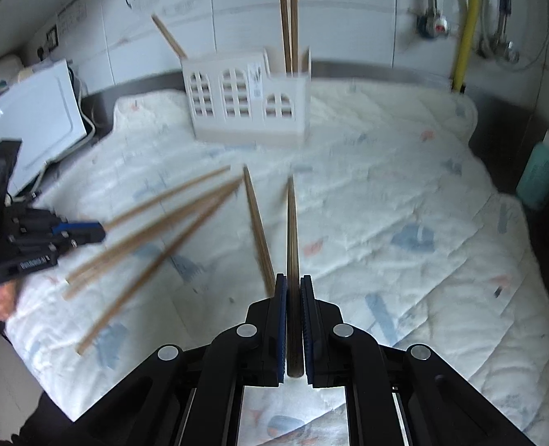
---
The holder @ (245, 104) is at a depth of three hundred twenty-four millimetres.
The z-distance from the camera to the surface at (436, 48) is two hundred eighty-three millimetres.
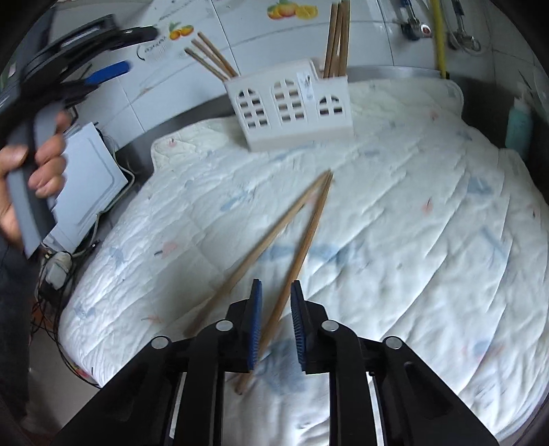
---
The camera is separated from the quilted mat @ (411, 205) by one hundred seventy-five millimetres.
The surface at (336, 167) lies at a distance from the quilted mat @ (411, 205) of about one hundred fourteen millimetres.
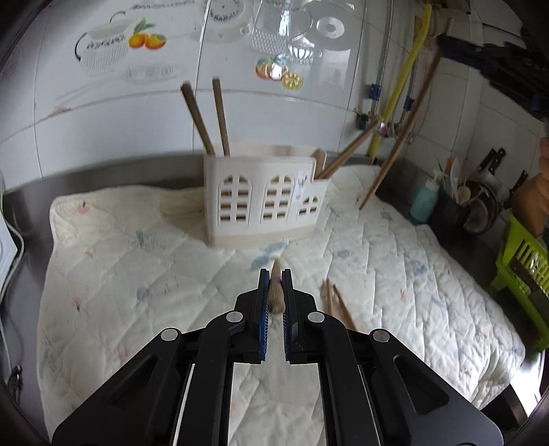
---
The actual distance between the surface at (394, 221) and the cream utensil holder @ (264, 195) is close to three hundred sixty millimetres.
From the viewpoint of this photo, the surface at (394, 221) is four hundred sixty-nine millimetres away.
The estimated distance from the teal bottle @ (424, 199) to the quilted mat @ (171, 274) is six hundred nineteen millimetres.
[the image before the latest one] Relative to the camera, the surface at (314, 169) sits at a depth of two hundred sixty-five millimetres.
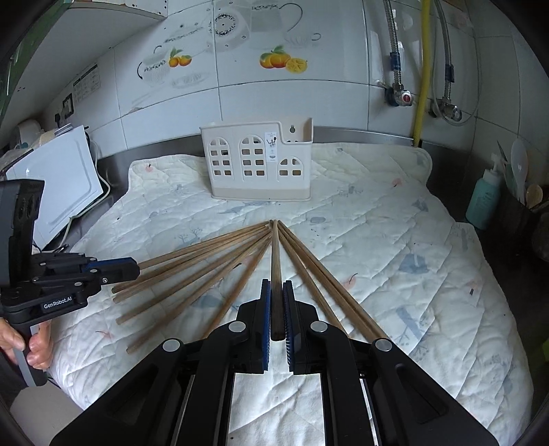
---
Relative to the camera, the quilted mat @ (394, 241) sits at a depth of two hundred sixty-six millimetres.
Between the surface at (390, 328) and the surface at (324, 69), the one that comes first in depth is the surface at (390, 328).
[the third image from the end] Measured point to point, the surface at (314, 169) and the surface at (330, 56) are one hundred sixty-nine millimetres apart.
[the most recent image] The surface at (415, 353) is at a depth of one hundred thirty-eight millimetres.
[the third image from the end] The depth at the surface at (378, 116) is three hundred forty-one millimetres.
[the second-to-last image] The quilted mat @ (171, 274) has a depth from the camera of two hundred fifty millimetres.
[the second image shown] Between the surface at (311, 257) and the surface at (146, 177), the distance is five hundred ninety-four millimetres.
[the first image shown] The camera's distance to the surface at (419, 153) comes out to three hundred twenty-seven millimetres.
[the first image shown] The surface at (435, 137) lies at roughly three hundred fifty-five millimetres from the camera.
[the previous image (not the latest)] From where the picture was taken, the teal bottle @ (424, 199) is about four hundred ninety millimetres away.
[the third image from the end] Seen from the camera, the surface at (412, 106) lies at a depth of three hundred seven millimetres.
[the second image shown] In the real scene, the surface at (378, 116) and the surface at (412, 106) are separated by eighty-nine millimetres, point to point.
